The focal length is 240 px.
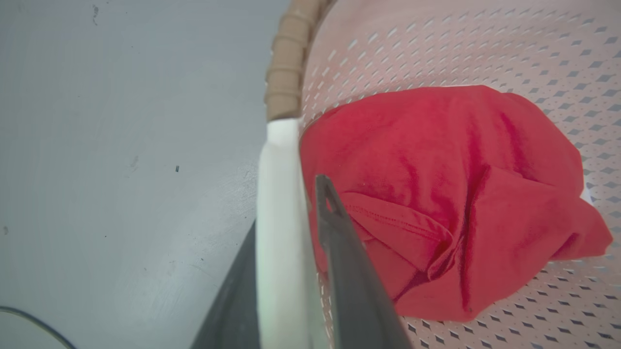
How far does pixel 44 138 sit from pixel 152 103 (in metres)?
0.19

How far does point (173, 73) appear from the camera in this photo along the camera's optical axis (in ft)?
1.33

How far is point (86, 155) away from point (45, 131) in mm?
92

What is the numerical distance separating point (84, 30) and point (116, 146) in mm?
232

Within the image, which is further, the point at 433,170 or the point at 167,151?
the point at 167,151

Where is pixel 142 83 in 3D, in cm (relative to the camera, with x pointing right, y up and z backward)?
(-28.9, 14.7, -40.2)

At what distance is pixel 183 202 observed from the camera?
374mm

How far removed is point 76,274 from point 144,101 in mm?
294

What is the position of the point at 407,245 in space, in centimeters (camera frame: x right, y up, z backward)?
(8.0, -6.3, -19.1)

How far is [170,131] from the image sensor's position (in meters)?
0.39

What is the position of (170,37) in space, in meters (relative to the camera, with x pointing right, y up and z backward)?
(-0.247, 0.234, -0.413)

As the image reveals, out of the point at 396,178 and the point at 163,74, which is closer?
the point at 396,178

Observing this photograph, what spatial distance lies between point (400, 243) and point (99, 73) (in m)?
0.54

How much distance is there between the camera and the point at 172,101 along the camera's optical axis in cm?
40.0

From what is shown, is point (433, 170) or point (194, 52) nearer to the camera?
point (433, 170)

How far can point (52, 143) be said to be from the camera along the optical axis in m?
0.38

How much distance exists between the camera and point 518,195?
196 mm

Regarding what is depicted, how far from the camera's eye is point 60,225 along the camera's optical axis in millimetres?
362

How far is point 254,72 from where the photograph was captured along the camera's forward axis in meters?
0.35

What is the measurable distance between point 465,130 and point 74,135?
1.848ft

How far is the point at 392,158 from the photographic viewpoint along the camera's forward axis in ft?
0.66
